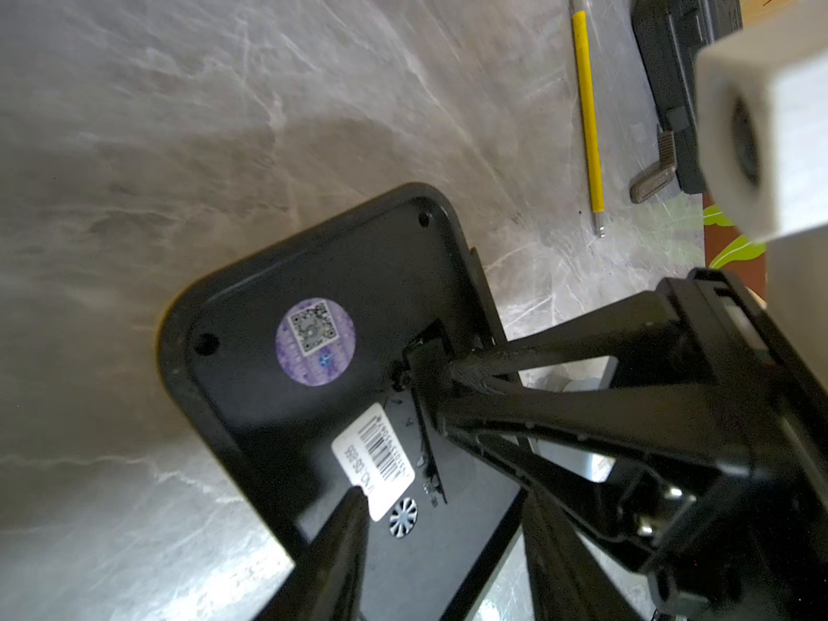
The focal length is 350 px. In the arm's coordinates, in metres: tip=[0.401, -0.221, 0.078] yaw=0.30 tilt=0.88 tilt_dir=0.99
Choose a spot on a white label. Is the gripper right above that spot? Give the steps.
White label: pixel (369, 451)
Spot straight below the gripper: (388, 477)
Error right in the picture ≈ -0.007 m
Error up in the picture ≈ 0.010 m
Picture right, in the arm's axes = (cos(yaw), sin(yaw)) = (cos(0.30), sin(0.30)) = (0.955, 0.296)
Picture up, in the arm's axes = (-sin(yaw), cos(yaw)) = (-0.296, 0.955)
Move = error right × picture right + error up × picture up = -0.007 × (0.955, 0.296) + 0.010 × (-0.296, 0.955) = (-0.010, 0.007) m
Goal = tip + move = (0.401, -0.221) + (-0.010, 0.007) = (0.391, -0.214) m
Length of the move = √((-0.010)² + 0.007²) = 0.012 m
Lined up (within 0.02 m)? 0.012 < 0.02, so yes
